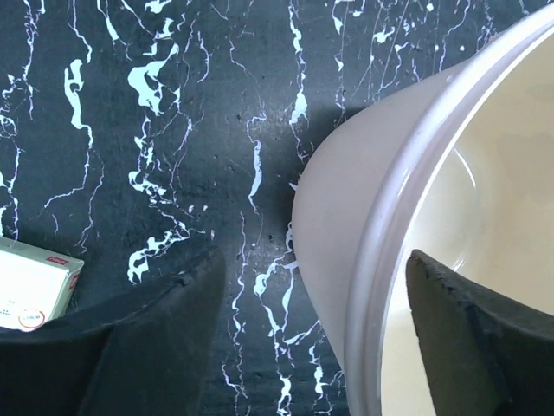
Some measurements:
Operator: Where is the box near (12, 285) left-right relative to the gripper fingers, and how far?
Robot: To line the gripper up with the box, it needs to move 0.220 m left.
